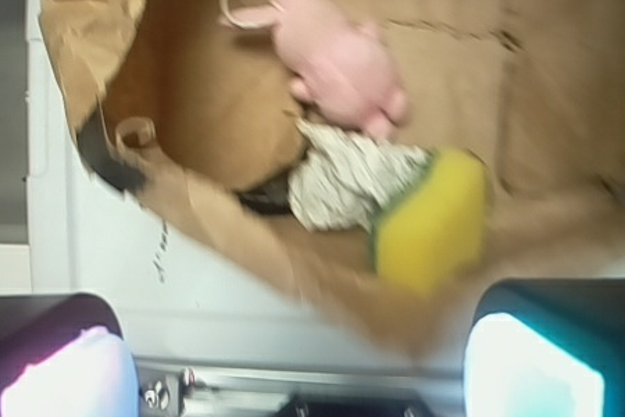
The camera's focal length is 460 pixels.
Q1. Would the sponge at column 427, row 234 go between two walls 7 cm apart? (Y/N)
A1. Y

